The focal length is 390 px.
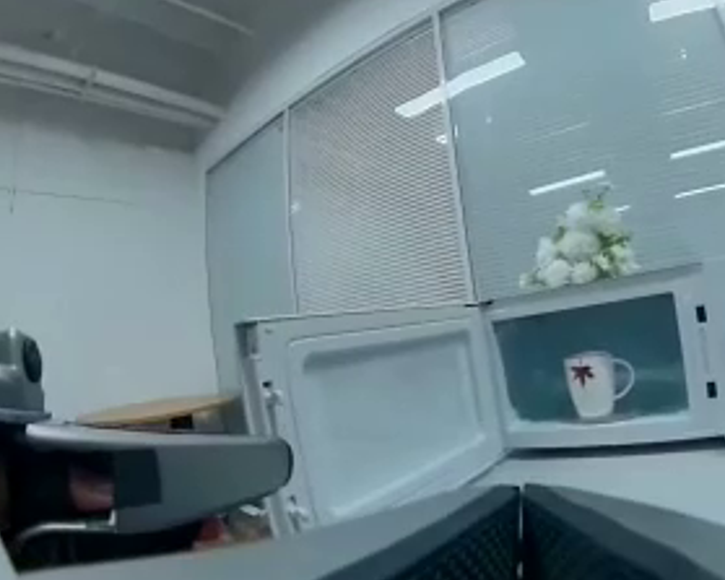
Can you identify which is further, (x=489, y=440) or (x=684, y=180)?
(x=684, y=180)

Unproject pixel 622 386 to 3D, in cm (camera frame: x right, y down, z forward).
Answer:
(36.2, 14.4, 46.8)

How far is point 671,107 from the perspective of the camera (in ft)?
2.876

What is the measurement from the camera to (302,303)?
216.7 centimetres

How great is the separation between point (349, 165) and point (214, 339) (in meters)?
1.741

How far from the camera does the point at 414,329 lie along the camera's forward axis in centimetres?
48.6

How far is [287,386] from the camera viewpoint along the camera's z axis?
372mm

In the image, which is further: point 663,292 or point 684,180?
point 684,180

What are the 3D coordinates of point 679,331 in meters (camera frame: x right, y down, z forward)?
(0.415, 0.058, 0.406)

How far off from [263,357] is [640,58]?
4.506 feet

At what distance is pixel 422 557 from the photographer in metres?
0.066

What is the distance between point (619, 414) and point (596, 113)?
1.052m

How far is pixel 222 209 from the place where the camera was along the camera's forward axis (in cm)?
291.3

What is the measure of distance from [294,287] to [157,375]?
4.331 ft

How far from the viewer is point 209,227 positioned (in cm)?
306.4

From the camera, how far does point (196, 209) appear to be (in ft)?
10.375

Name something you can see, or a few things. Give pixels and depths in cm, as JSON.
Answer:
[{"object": "cup", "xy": [596, 386], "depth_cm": 47.9}]

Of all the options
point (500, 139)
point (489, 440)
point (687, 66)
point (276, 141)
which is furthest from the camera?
point (276, 141)
